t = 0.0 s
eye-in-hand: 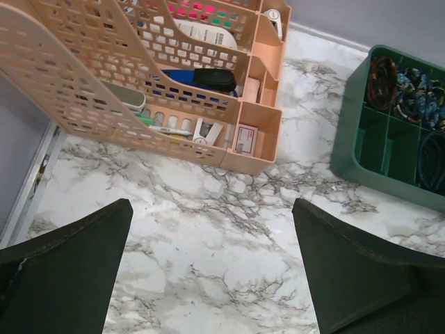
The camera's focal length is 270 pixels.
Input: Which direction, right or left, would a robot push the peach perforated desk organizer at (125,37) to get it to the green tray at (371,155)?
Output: right
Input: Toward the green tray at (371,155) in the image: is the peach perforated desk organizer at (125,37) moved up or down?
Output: down
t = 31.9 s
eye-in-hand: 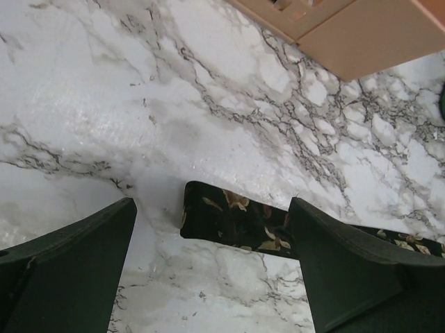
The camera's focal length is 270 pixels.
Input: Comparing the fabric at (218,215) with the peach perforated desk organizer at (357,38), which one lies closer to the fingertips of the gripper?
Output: fabric
